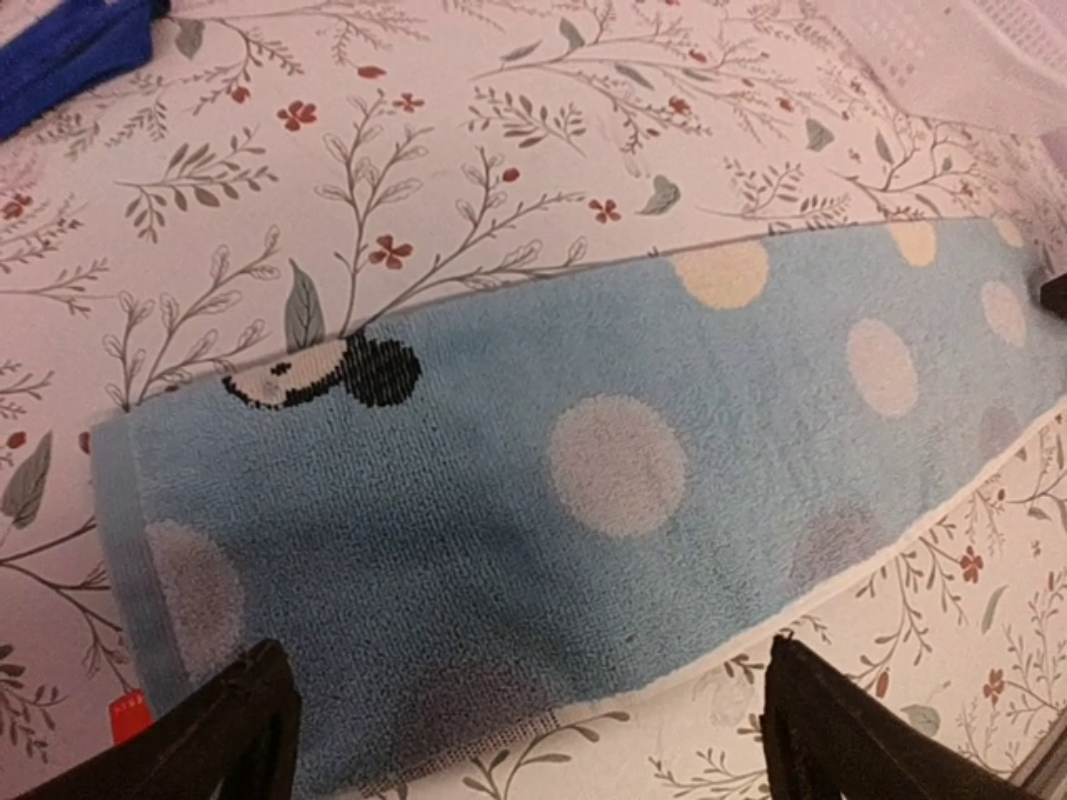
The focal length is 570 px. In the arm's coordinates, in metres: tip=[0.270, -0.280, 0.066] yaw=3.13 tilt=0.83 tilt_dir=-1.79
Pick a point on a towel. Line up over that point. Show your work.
Towel: pixel (497, 509)
Where the gripper would land: (486, 653)
Gap right in the image ≈ 0.003 m
Gap up in the image ≈ 0.039 m
Image right, in the arm's axes = (cos(yaw), sin(yaw)) = (cos(3.13), sin(3.13)) = (-1.000, 0.012)
Image up, in the arm's axes = (-sin(yaw), cos(yaw)) = (-0.012, -1.000)
Move = gap right × image right + gap up × image up = 0.003 × (-1.000, 0.012) + 0.039 × (-0.012, -1.000) = (-0.003, -0.039) m
Target = tip + move = (0.270, -0.280) + (-0.003, -0.039) = (0.267, -0.319) m
Length of the move = √((-0.003)² + (-0.039)²) = 0.039 m
Lined up to begin with (within 0.02 m)? 0.039 ≥ 0.02, so no
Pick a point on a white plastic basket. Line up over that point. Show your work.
White plastic basket: pixel (976, 62)
Where the gripper would land: (486, 653)
Gap right in the image ≈ 0.278 m
Gap up in the image ≈ 0.288 m
Image right, in the arm's axes = (cos(yaw), sin(yaw)) = (cos(3.13), sin(3.13)) = (-1.000, 0.012)
Image up, in the arm's axes = (-sin(yaw), cos(yaw)) = (-0.012, -1.000)
Move = gap right × image right + gap up × image up = 0.278 × (-1.000, 0.012) + 0.288 × (-0.012, -1.000) = (-0.281, -0.285) m
Target = tip + move = (0.270, -0.280) + (-0.281, -0.285) = (-0.011, -0.565) m
Length of the move = √((-0.281)² + (-0.285)²) = 0.400 m
Lined up to begin with (within 0.02 m)? 0.400 ≥ 0.02, so no
